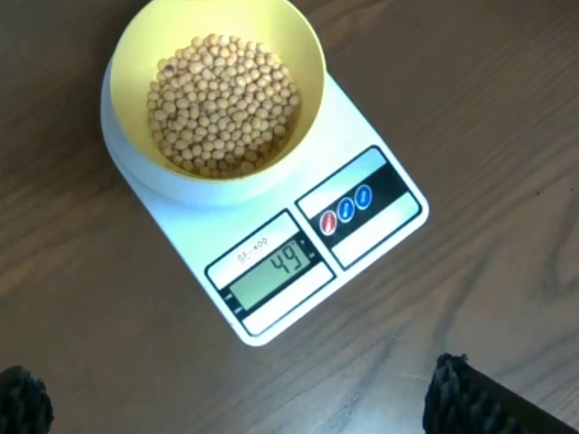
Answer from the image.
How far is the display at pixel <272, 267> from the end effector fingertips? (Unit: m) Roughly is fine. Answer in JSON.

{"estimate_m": 0.22}

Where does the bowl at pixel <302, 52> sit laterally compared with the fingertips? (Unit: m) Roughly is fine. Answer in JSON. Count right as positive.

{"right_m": 0.04}

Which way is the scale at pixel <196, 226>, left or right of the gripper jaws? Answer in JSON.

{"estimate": "left"}

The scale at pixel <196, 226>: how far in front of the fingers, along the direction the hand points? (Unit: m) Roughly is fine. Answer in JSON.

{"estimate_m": 0.21}

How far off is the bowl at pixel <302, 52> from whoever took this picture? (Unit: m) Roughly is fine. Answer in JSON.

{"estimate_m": 0.29}

